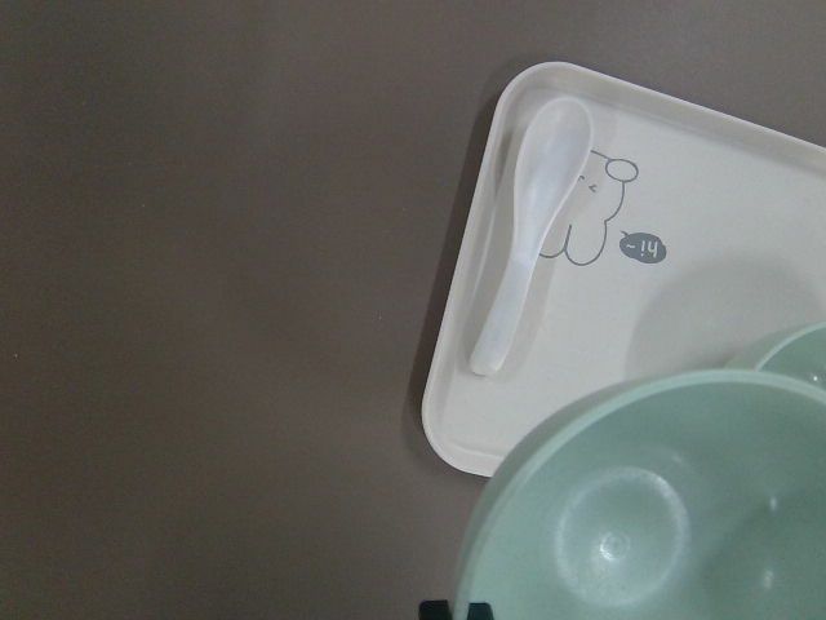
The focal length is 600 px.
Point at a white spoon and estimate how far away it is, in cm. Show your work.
Pixel: (558, 138)
Opposite edges: (470, 361), (574, 100)
Span in pixels = sqrt((574 - 470)^2 + (361 - 100)^2) = 281 px
Actual span: about 14.3 cm
Depth = focal length * actual span / span in pixels = 600 * 14.3 / 281 = 30.5 cm
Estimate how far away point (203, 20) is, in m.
0.30
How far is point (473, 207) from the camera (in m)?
0.32
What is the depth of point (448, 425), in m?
0.33
